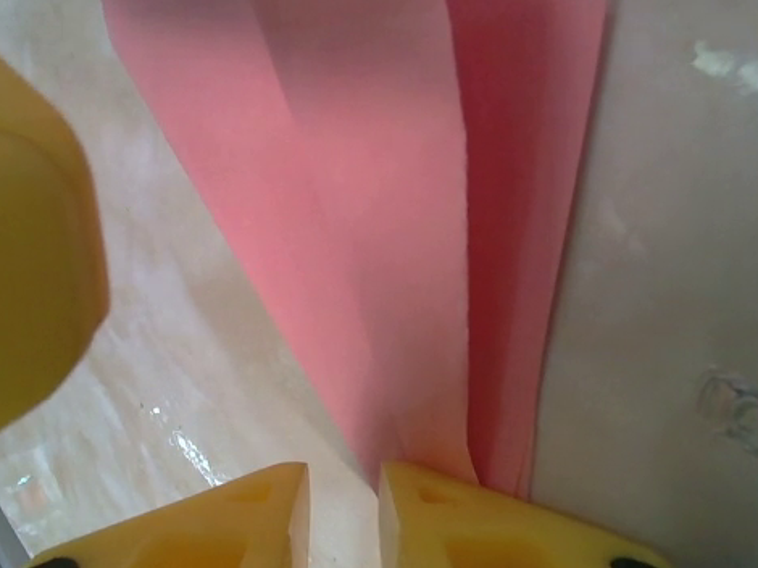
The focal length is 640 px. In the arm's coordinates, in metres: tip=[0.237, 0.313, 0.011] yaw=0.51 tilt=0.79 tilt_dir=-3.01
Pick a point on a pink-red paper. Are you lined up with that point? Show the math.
Pink-red paper: pixel (295, 2)
Spot straight below the gripper: (368, 480)
Error right in the image ≈ -0.009 m
Error up in the image ≈ 0.069 m
Image right, in the arm's axes = (cos(yaw), sin(yaw)) = (cos(0.51), sin(0.51)) = (0.873, 0.488)
Image up, in the arm's axes = (-sin(yaw), cos(yaw)) = (-0.488, 0.873)
Move = error right × image right + error up × image up = -0.009 × (0.873, 0.488) + 0.069 × (-0.488, 0.873) = (-0.042, 0.056) m
New position = tip + move = (0.237, 0.313) + (-0.042, 0.056) = (0.195, 0.369) m
Length of the move = √((-0.042)² + 0.056²) = 0.070 m
Lined up (within 0.02 m)? 0.070 ≥ 0.02, so no
